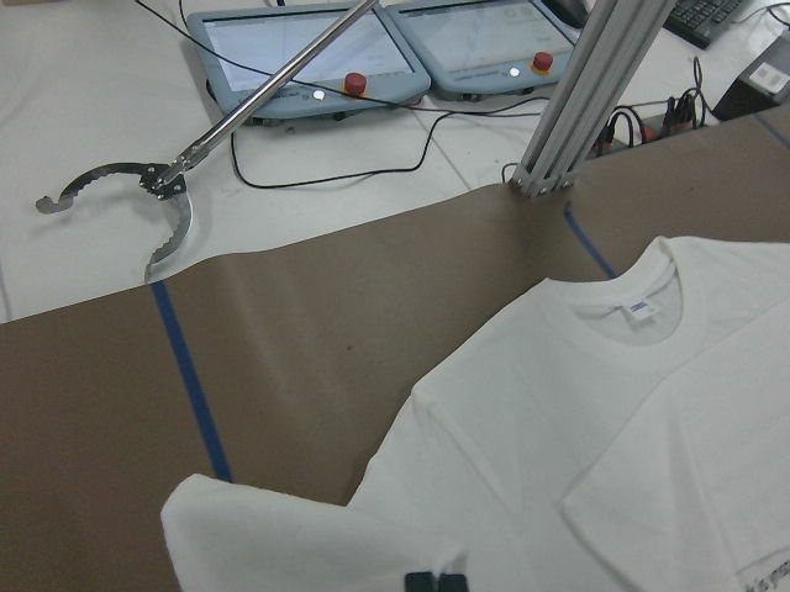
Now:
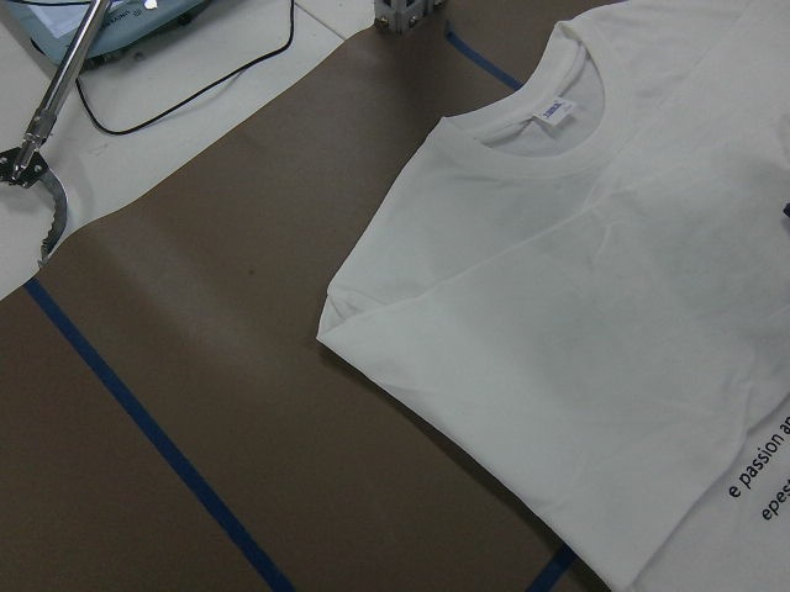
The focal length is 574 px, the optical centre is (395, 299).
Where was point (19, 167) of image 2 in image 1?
[162, 180]
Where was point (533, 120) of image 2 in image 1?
[620, 309]
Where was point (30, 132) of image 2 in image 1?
[183, 156]
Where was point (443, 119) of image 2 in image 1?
[546, 279]
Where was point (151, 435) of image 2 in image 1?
[218, 461]
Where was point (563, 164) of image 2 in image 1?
[637, 355]
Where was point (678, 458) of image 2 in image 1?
out of view
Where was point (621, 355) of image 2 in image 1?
[653, 543]
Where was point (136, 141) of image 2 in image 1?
[265, 197]
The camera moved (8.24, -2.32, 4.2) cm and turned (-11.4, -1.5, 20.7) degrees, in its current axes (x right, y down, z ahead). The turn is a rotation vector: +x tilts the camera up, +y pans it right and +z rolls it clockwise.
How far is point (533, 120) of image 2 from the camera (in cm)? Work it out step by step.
Match in image 1: (620, 309)
Lens distortion: small
With the camera's turn undone = (620, 309) rotated by (11.4, 1.5, -20.7) degrees = (612, 108)
Shift in x = 612 - 533 = 79 px
Pixels from centre = 612 - 395 = 217 px
Depth = (focal length × move right - pixels from centre × move ahead) / shift = (574 × 8.24 - 217 × 4.2) / 79 = (4729.76 - 911.4) / 79 = 3818.36 / 79 = 48.3 cm
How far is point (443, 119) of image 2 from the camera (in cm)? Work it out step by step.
Match in image 1: (546, 279)
Lens distortion: small
With the camera's turn undone = (546, 279) rotated by (11.4, 1.5, -20.7) degrees = (529, 106)
Shift in x = 529 - 443 = 86 px
Pixels from centre = 529 - 395 = 134 px
Depth = (focal length × move right - pixels from centre × move ahead) / shift = (574 × 8.24 - 134 × 4.2) / 86 = (4729.76 - 562.8) / 86 = 4166.96 / 86 = 48.5 cm
